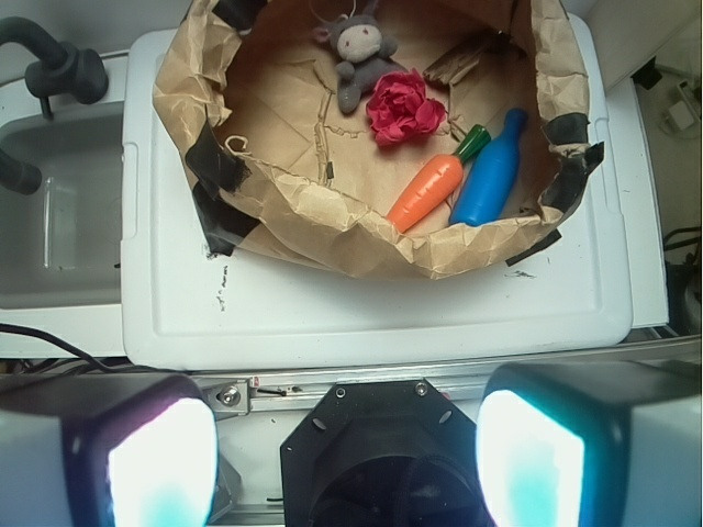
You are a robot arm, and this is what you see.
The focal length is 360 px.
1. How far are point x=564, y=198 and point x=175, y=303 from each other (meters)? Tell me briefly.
It's about 0.268 m.
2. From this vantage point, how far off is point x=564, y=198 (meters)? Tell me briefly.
0.176 m.
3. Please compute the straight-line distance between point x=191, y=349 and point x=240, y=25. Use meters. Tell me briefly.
Approximately 0.228 m.
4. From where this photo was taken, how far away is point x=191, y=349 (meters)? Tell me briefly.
Close to 0.277 m.
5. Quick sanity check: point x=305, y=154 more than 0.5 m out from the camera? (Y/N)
N
